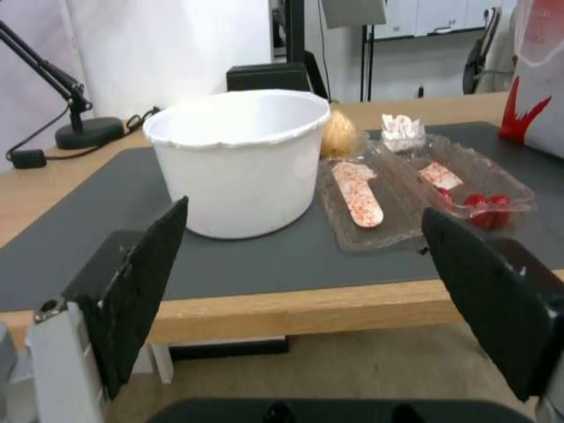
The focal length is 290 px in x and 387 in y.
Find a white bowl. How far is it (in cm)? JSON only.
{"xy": [238, 151], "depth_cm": 27.4}
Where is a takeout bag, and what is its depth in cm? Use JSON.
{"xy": [533, 116], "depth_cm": 43.9}
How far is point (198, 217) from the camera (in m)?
0.322
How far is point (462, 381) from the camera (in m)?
1.019
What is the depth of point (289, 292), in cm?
26.2
